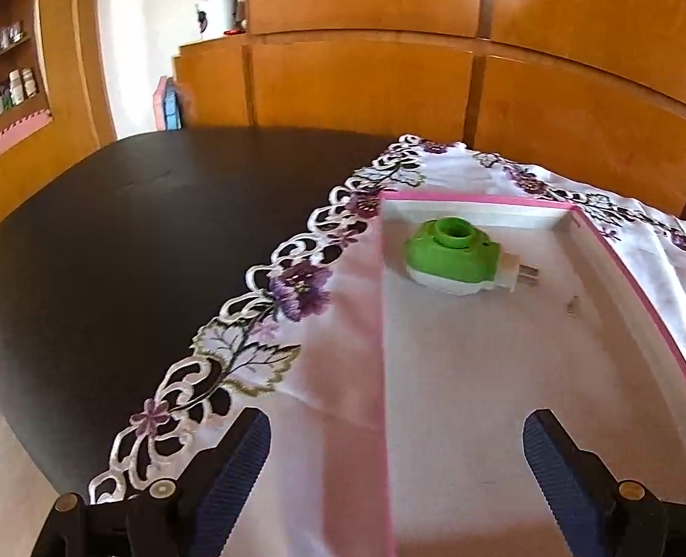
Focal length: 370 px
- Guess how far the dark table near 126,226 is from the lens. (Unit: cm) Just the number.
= 37
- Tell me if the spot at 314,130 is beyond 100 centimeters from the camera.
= no
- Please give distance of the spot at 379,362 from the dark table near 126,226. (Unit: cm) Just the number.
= 33
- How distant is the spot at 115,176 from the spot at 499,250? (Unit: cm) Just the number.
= 57
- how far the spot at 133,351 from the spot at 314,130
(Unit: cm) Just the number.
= 44
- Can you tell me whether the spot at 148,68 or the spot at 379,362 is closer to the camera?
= spot at 379,362
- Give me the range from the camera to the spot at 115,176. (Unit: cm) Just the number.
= 51
